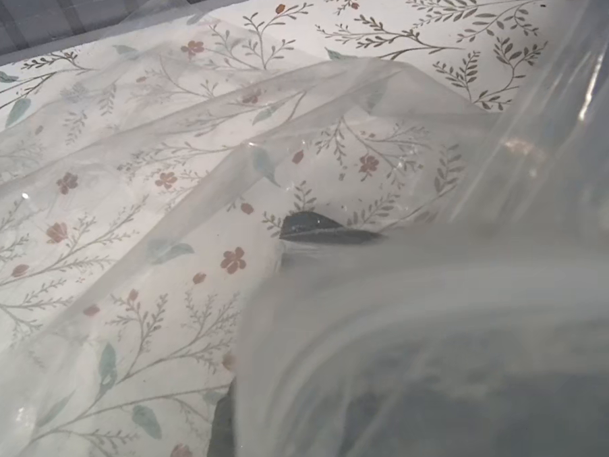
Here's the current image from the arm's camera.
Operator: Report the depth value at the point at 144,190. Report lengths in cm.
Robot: About 30.8 centimetres
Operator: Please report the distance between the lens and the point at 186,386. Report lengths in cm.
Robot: About 23.6 centimetres
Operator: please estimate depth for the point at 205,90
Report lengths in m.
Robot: About 0.350 metres
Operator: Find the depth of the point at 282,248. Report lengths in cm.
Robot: About 27.5 centimetres
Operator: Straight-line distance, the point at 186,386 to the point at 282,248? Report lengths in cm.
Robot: About 9.4 centimetres
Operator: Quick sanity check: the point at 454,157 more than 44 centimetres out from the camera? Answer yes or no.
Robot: No
